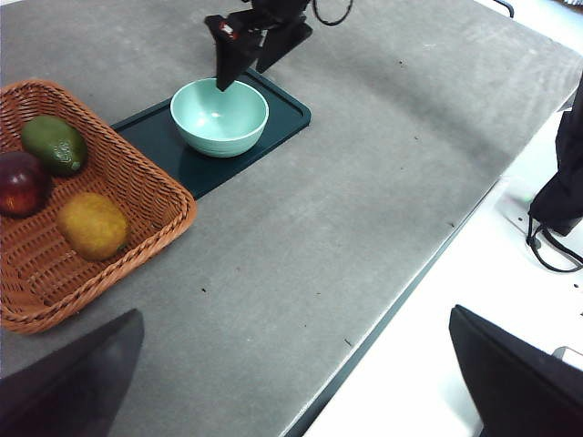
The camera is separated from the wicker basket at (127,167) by 45.4 centimeters.
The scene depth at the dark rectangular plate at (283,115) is 61.2 centimeters.
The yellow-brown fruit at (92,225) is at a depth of 39.8 centimeters.
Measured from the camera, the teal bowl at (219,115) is 57.3 centimeters away.
